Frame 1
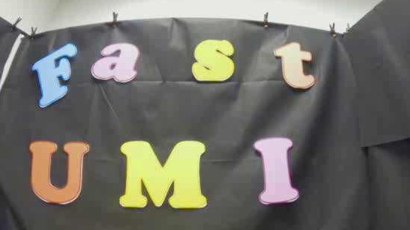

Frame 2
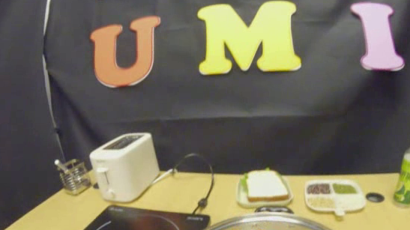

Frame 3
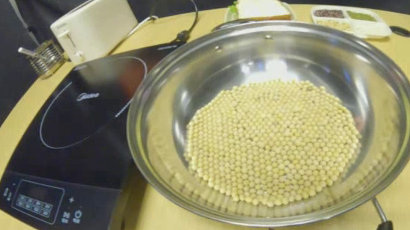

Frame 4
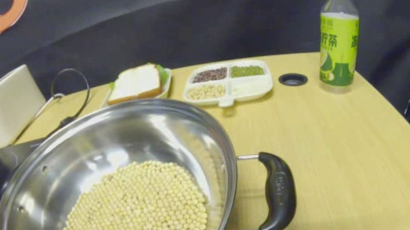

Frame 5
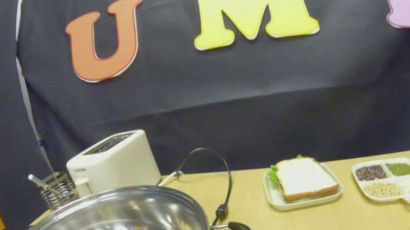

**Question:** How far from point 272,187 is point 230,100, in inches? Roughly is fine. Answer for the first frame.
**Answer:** 19 inches

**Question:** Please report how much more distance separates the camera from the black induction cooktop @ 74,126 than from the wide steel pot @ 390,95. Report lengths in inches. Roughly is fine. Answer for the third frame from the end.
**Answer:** 4 inches

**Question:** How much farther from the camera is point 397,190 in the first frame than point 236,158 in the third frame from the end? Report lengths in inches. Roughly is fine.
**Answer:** 16 inches

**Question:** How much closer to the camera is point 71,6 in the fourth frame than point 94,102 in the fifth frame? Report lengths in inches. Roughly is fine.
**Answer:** 6 inches

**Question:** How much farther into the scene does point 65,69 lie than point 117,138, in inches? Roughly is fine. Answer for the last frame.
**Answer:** 6 inches

